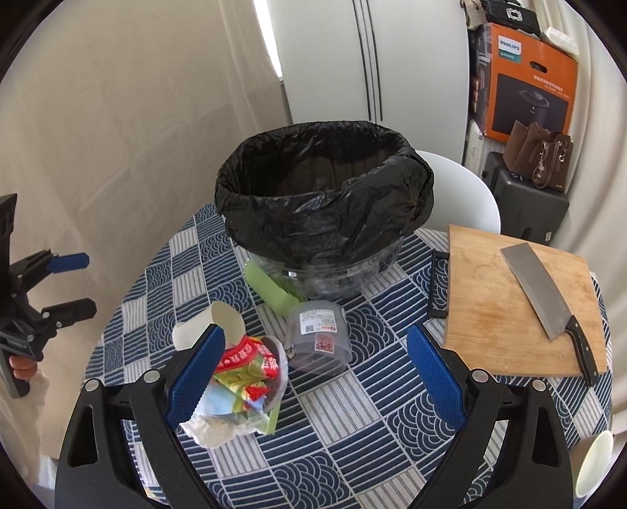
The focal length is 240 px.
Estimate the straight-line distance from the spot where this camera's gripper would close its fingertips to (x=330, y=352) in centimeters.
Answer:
12.1

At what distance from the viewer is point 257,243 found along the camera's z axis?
0.238 metres

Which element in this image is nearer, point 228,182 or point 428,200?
point 428,200

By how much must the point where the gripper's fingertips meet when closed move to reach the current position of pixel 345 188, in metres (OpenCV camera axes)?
(0.025, -0.094, 0.058)

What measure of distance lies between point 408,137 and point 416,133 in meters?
0.052

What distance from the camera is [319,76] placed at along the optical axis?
1004 mm

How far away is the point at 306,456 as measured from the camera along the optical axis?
21.0cm

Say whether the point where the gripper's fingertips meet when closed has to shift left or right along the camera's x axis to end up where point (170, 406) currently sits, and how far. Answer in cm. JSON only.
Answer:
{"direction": "left", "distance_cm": 4.8}

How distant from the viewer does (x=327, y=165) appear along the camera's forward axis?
39.9cm

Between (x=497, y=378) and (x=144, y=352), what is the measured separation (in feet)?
1.810

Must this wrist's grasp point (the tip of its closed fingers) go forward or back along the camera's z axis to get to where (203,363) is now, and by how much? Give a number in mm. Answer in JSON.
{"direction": "back", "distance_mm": 42}

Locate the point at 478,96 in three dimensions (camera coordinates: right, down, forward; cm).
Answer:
(76.9, -76.3, 71.9)

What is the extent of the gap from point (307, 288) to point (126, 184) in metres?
0.640

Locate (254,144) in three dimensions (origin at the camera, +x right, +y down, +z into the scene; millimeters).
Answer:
(-88, -176, 329)

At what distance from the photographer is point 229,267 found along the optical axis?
42.6 centimetres

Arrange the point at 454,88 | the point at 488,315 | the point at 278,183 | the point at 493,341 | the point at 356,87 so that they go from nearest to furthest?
the point at 493,341 < the point at 488,315 < the point at 278,183 < the point at 454,88 < the point at 356,87

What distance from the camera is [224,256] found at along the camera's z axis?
448 millimetres

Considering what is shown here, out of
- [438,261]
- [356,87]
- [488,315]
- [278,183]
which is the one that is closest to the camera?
[488,315]

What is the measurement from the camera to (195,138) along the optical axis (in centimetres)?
72.2

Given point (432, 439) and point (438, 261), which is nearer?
point (432, 439)

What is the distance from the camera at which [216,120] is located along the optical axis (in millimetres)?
786

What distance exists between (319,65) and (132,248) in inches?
47.21

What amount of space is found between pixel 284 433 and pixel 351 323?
0.172 meters

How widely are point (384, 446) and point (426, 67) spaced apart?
1350 millimetres

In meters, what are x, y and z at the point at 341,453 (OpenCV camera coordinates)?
(0.032, 0.219, 0.207)

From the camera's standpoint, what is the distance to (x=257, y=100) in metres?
0.969
